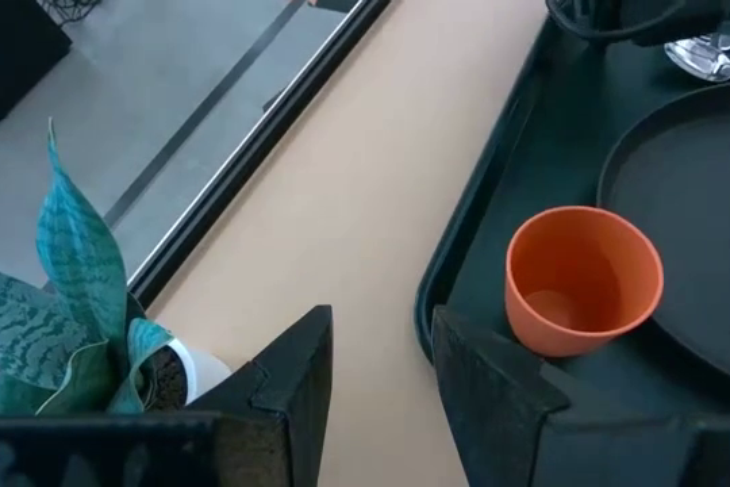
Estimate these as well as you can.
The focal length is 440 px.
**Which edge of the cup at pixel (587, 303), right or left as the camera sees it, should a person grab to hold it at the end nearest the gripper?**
left

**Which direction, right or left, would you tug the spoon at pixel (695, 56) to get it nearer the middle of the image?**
left

